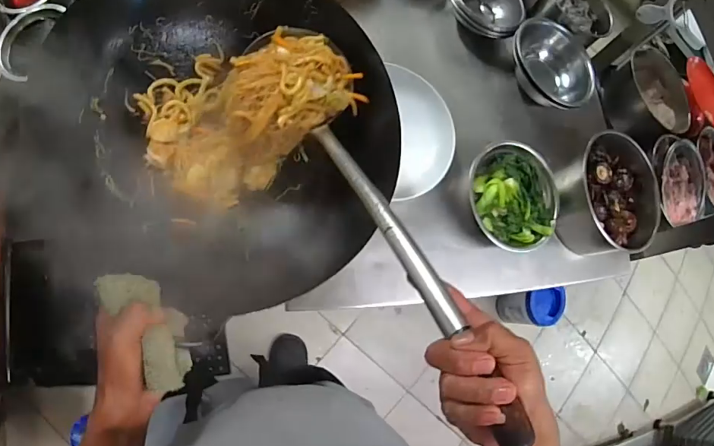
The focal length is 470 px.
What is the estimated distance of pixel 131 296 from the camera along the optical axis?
15.43 inches

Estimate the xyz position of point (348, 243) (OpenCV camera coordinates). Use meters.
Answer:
(-0.009, 0.022, 0.516)

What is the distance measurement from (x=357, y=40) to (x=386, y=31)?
0.231m

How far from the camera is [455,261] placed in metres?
0.720

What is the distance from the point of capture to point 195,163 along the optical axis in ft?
1.757

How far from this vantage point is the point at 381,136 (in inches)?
22.15

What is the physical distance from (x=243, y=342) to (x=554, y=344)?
117.7cm

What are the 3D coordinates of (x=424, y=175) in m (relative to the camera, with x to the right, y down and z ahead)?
(0.102, -0.069, 0.692)

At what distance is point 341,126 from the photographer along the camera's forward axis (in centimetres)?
57.2

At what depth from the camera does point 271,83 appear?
503 millimetres

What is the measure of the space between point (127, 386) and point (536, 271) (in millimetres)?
629

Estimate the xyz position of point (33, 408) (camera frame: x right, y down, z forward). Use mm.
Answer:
(-1020, 647, 1180)

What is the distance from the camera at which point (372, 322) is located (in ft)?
4.789

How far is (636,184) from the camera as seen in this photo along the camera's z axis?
2.372ft

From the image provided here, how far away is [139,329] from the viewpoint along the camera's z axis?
371 mm

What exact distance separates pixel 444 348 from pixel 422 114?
0.463 metres

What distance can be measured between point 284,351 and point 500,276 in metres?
0.865
